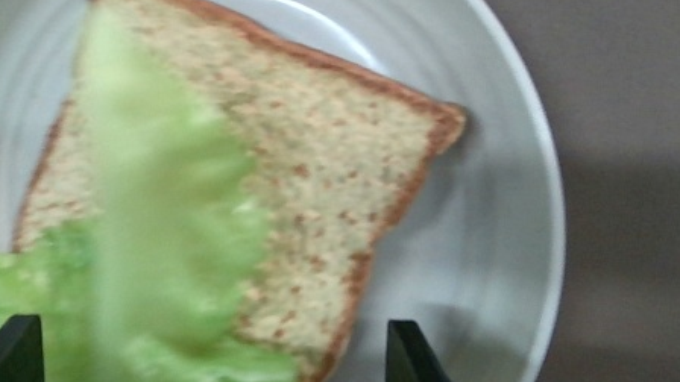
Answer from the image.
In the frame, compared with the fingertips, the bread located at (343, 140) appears higher.
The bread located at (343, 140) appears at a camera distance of 16.1 centimetres.
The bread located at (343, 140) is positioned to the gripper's right.
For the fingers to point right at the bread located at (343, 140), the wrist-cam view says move up.
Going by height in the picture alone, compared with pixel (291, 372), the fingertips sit higher.
